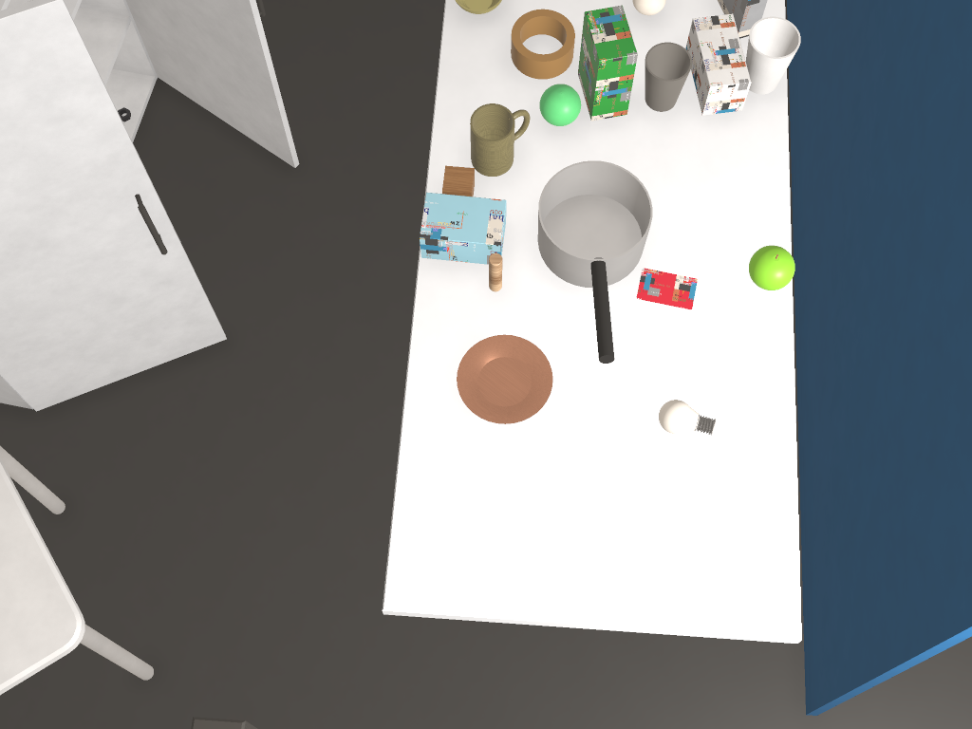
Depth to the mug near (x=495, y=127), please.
Approximately 1.97m
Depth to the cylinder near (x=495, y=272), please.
Approximately 1.84m
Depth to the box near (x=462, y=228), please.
Approximately 1.87m
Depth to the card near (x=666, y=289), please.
Approximately 1.90m
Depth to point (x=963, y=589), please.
Approximately 1.53m
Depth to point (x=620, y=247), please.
Approximately 1.93m
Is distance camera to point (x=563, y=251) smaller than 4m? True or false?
True
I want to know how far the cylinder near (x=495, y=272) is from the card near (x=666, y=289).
Approximately 0.27m
